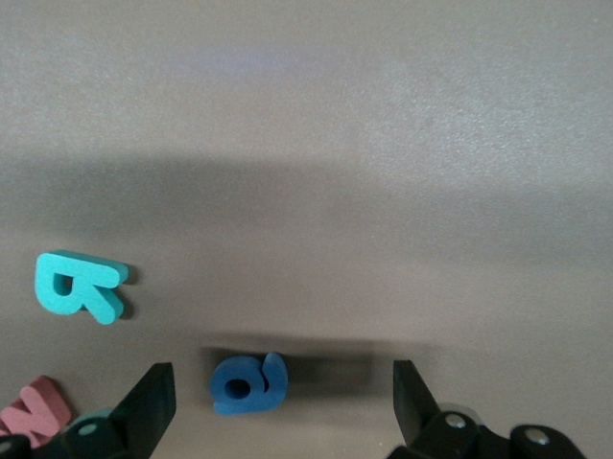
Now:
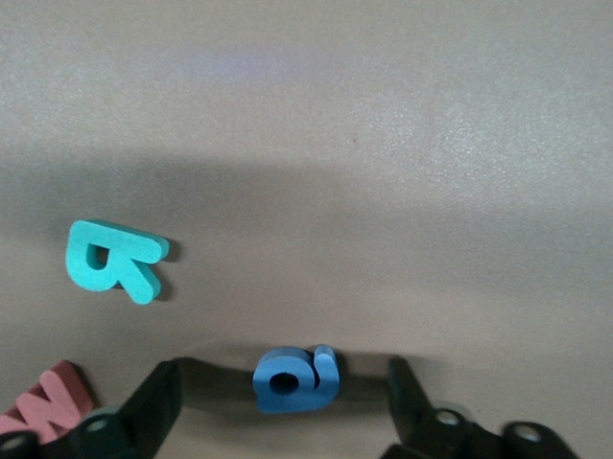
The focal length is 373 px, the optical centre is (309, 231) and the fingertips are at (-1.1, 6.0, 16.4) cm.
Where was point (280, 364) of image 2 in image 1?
[233, 371]
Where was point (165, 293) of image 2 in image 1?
[128, 312]
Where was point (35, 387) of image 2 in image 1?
[17, 401]
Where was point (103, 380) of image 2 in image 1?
[78, 392]
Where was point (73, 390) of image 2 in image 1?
[51, 402]
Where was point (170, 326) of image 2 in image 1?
[134, 341]
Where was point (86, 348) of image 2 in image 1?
[61, 364]
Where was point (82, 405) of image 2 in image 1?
[60, 415]
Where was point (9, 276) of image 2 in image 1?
out of view
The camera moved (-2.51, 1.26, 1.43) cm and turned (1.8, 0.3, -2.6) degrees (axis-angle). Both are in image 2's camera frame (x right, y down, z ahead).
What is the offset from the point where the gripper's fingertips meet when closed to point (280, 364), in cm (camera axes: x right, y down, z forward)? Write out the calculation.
Match in image 1: (233, 371)
Lens distortion: small
Corrected for the turn = (233, 371) rotated by (-1.8, -0.3, 2.6) degrees = (223, 381)
Parallax in x = 223 - 280 = -57 px
Pixels from centre = 223 - 309 = -86 px
Depth = (focal length * move right - pixels from centre * move ahead) / parallax = (373 * (-2.51) - (-86) * 1.43) / (-57) = (-936.23 - (-122.98)) / (-57) = -813.25 / (-57) = 14.3 cm
Right of the camera = (x - centre x) * depth / focal length = (280 - 309) * 14.3 / 373 = -1.1 cm
Down from the camera = (y - centre y) * depth / focal length = (364 - 231) * 14.3 / 373 = 5.1 cm
From the fingertips = (right, down, depth) - fingertips = (-1.1, 5.1, 14.3) - (-1.1, 6.0, 16.4) = (0.0, -0.9, -2.1) cm
Between the fingers? maybe
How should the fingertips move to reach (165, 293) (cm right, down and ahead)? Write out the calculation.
Match in image 1: (128, 312)
Lens distortion: small
Corrected for the turn = (128, 312) rotated by (-1.8, -0.3, 2.6) degrees = (121, 316)
Parallax in x = 121 - 165 = -44 px
Pixels from centre = 121 - 309 = -188 px
Depth = (focal length * move right - pixels from centre * move ahead) / parallax = (373 * (-2.51) - (-188) * 1.43) / (-44) = (-936.23 - (-268.84)) / (-44) = -667.39 / (-44) = 15.2 cm
Right of the camera = (x - centre x) * depth / focal length = (165 - 309) * 15.2 / 373 = -5.9 cm
Down from the camera = (y - centre y) * depth / focal length = (293 - 231) * 15.2 / 373 = 2.5 cm
From the fingertips = (right, down, depth) - fingertips = (-5.9, 2.5, 15.2) - (-1.1, 6.0, 16.4) = (-4.8, -3.5, -1.2) cm
Between the fingers? no
